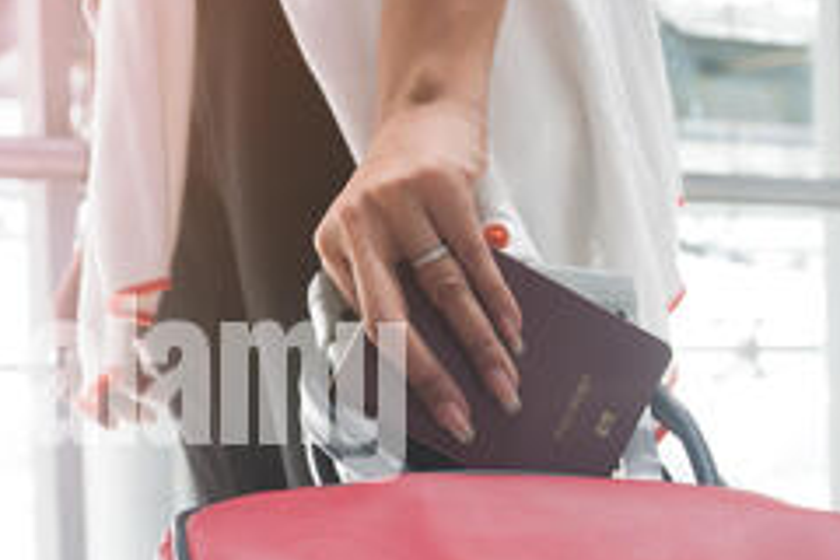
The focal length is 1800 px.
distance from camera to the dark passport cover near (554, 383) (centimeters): 82.3
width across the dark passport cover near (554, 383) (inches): 3.5
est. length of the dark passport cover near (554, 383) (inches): 5.1
